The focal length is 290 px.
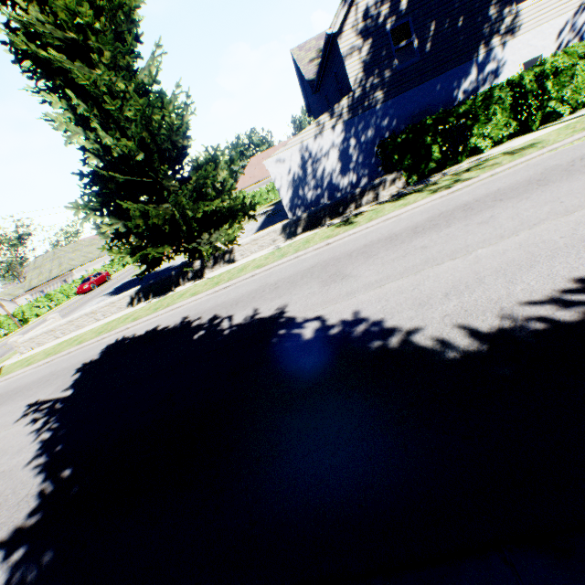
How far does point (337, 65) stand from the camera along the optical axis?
1422cm

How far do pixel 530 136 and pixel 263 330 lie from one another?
12.2 metres

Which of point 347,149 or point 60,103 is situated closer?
point 60,103

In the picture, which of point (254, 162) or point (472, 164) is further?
point (254, 162)

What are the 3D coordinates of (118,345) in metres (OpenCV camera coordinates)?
(-5.62, 1.73, 9.44)

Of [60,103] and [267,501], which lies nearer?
[267,501]

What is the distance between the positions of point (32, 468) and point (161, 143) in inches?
432

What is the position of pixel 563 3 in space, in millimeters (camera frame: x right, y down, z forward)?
(11285, -12046, 12180)

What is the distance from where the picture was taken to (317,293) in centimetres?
643

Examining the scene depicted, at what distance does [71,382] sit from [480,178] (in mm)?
13210

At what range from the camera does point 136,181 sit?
1147 cm

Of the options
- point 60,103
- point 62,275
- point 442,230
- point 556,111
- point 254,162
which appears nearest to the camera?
point 442,230

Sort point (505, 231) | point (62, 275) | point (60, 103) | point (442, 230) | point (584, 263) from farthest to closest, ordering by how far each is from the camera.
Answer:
point (62, 275) > point (60, 103) > point (442, 230) > point (505, 231) > point (584, 263)

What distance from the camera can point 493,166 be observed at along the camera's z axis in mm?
9156

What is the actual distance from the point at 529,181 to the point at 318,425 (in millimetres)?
7843

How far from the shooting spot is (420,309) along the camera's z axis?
435 centimetres

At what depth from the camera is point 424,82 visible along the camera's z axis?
13.3m

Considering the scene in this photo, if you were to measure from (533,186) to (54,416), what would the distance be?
12052 mm

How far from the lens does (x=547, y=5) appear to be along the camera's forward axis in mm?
12227

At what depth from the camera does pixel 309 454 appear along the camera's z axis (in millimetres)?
2980

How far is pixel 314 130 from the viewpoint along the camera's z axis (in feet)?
46.2

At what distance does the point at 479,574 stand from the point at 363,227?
861 centimetres

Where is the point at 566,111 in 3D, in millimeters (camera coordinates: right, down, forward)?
(10076, -6678, 10766)
